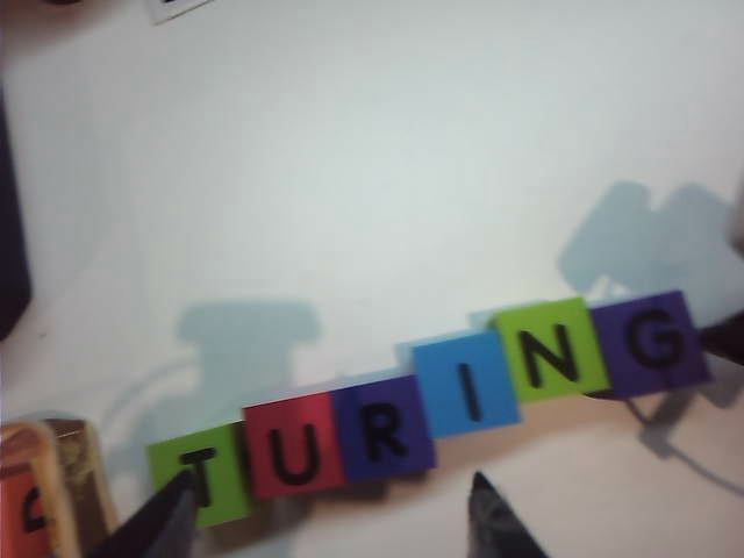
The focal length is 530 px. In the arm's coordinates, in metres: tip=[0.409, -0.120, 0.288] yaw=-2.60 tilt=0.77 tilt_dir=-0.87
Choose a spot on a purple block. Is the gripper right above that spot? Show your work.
Purple block: at (646, 336)
Spot straight below the gripper: (419, 442)
Gap right in the image ≈ 0.121 m
Gap up in the image ≈ 0.057 m
Image right, in the arm's axes = (cos(yaw), sin(yaw)) = (cos(-2.60), sin(-2.60)) = (-0.857, -0.516)
Image up, in the arm's axes = (-sin(yaw), cos(yaw)) = (0.516, -0.857)
Move = gap right × image right + gap up × image up = 0.121 × (-0.857, -0.516) + 0.057 × (0.516, -0.857) = (-0.074, -0.111) m
Goal = tip + move = (0.409, -0.120) + (-0.074, -0.111) = (0.335, -0.231) m
Length of the move = √((-0.074)² + (-0.111)²) = 0.133 m
Lined up (within 0.02 m)? 0.133 ≥ 0.02, so no
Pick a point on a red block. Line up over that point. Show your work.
Red block: at (291, 433)
Spot straight below the gripper: (419, 442)
Gap right in the image ≈ -0.072 m
Gap up in the image ≈ 0.003 m
Image right, in the arm's axes = (cos(yaw), sin(yaw)) = (cos(-2.60), sin(-2.60)) = (-0.857, -0.516)
Image up, in the arm's axes = (-sin(yaw), cos(yaw)) = (0.516, -0.857)
Move = gap right × image right + gap up × image up = -0.072 × (-0.857, -0.516) + 0.003 × (0.516, -0.857) = (0.063, 0.035) m
Goal = tip + move = (0.409, -0.120) + (0.063, 0.035) = (0.472, -0.085) m
Length of the move = √(0.063² + 0.035²) = 0.072 m
Already lined up (within 0.02 m)? 0.072 ≥ 0.02, so no
